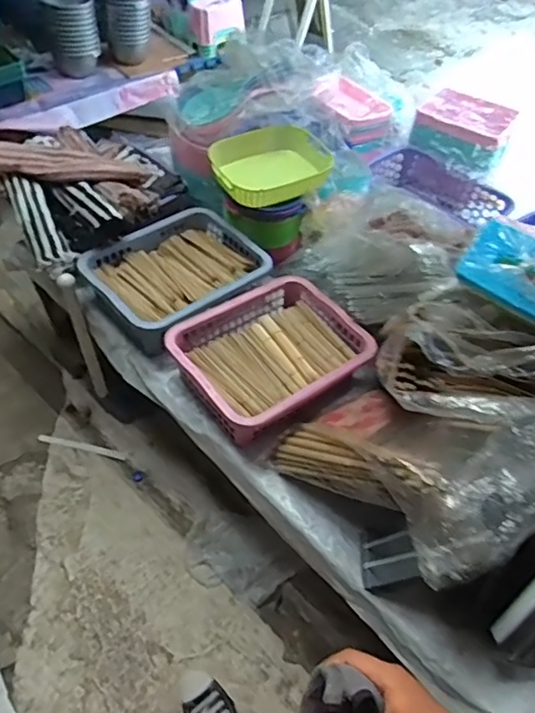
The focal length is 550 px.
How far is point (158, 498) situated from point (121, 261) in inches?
26.27

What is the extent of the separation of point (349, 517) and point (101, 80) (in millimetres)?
1940

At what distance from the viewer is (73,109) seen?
85.09 inches

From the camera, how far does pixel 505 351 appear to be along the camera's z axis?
3.106 feet

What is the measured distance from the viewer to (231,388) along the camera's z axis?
45.89 inches

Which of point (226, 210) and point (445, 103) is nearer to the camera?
point (226, 210)

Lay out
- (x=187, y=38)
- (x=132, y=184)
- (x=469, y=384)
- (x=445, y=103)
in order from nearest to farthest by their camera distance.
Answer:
(x=469, y=384) → (x=132, y=184) → (x=445, y=103) → (x=187, y=38)

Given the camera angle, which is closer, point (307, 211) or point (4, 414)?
point (307, 211)

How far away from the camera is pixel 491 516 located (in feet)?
2.655

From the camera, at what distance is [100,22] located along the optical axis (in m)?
2.057

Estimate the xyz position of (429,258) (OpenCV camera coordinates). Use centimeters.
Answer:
(33.6, -20.4, 115.1)

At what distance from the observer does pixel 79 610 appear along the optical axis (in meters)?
1.324

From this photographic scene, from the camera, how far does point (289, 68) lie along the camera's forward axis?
1.425 m

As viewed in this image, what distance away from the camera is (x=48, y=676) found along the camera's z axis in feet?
4.024

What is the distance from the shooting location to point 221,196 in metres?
1.489

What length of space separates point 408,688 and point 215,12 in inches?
106.50

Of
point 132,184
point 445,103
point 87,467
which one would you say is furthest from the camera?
point 445,103

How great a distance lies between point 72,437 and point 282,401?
2.662 feet

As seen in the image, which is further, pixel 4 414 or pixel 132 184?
pixel 4 414

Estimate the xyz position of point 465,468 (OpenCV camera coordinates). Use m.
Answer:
(0.308, 0.175, 0.864)

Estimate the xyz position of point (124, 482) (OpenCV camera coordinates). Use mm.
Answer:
(-407, 359, 1573)

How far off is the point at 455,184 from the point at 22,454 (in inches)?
61.07

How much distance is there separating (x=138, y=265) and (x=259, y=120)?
513 millimetres
